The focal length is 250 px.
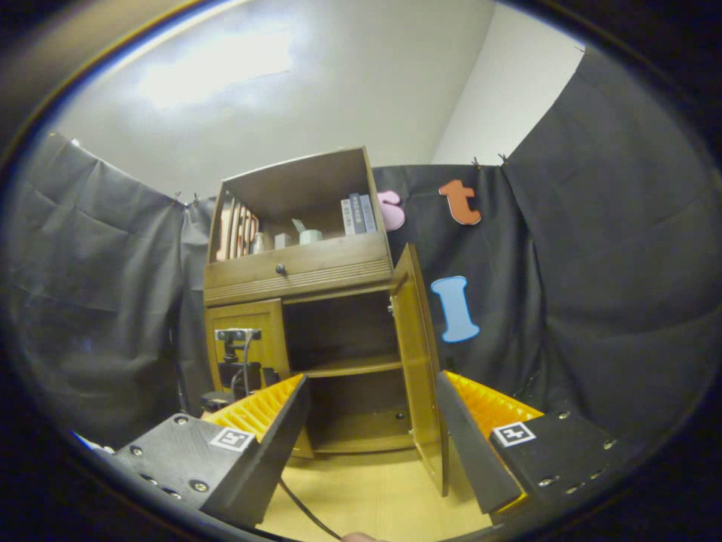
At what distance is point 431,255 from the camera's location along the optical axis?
1.017 m

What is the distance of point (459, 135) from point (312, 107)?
1335 millimetres

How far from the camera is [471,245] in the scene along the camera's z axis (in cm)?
102.0

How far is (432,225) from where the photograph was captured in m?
1.063

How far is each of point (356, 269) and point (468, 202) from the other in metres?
0.849

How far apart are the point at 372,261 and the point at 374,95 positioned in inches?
79.26

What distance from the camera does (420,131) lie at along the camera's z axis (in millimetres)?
2067

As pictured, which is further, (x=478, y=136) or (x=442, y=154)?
(x=442, y=154)

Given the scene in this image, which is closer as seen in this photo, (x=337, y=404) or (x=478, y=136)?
(x=337, y=404)

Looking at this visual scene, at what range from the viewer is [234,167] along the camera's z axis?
2055mm

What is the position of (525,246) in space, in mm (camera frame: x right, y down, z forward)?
(777, -138, 941)

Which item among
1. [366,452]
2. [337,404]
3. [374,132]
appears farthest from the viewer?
[374,132]

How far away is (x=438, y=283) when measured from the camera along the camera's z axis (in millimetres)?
981

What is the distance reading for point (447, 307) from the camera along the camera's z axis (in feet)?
3.090

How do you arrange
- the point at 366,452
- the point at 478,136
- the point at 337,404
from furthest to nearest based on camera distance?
the point at 478,136
the point at 337,404
the point at 366,452

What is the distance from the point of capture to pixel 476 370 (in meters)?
0.831

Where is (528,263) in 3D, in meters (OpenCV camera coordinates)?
(0.767, -0.047, 0.909)

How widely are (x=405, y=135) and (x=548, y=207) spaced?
1875mm

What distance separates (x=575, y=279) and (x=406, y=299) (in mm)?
825

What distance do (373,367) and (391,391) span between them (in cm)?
35.3

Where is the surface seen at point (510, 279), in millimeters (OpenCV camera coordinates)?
(655, 39, 909)

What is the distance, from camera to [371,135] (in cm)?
208.5

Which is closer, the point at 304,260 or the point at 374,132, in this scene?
the point at 304,260
